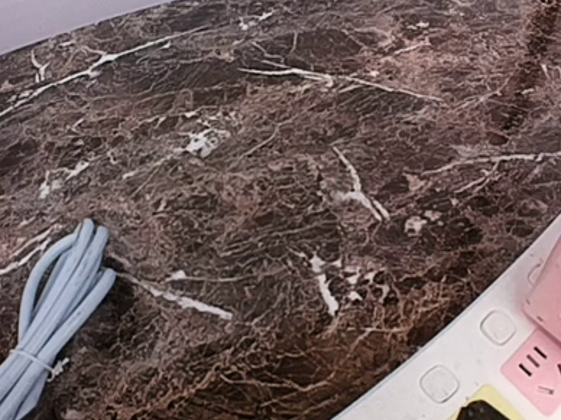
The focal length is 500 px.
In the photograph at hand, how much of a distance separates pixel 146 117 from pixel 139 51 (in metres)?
0.105

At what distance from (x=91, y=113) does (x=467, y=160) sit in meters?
0.293

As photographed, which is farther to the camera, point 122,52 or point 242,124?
point 122,52

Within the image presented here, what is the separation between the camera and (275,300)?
266 millimetres

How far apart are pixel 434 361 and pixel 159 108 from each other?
0.278m

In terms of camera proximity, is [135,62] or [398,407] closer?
[398,407]

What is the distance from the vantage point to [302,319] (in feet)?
0.851

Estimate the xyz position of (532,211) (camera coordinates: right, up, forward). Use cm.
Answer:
(16.7, -0.3, 30.0)

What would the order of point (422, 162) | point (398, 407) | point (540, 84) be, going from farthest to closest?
point (540, 84) > point (422, 162) > point (398, 407)

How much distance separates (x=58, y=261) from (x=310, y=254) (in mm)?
140

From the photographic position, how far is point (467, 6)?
484mm

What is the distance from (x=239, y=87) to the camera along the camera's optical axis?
0.392 meters

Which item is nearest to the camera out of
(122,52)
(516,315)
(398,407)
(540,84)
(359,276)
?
(398,407)

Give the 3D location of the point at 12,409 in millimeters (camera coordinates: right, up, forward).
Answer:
(-121, -94, 193)

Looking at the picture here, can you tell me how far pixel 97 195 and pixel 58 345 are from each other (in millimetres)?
131

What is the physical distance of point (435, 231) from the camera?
0.293 meters

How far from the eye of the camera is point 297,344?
0.820ft

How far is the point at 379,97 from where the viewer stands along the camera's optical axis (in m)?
0.379

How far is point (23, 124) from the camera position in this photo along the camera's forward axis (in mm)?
374

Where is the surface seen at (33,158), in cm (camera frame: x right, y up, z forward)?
(-18.9, 3.8, 34.7)

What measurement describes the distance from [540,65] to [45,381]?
1.525 feet

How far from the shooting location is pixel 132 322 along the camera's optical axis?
0.849 ft

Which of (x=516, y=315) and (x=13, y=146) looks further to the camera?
(x=13, y=146)
